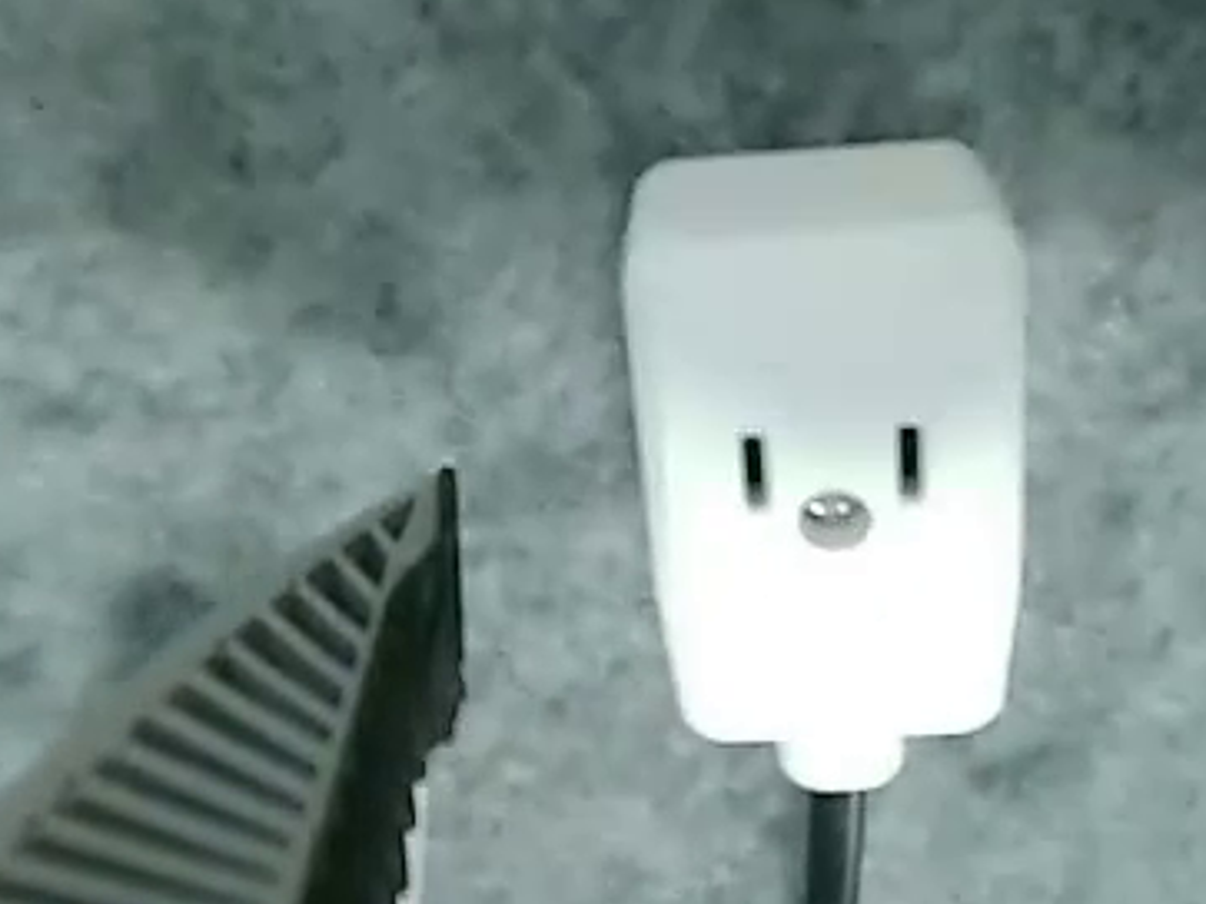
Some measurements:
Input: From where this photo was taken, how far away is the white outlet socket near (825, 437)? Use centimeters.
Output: Around 11.9 cm
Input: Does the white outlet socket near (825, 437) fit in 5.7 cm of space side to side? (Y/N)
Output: Y
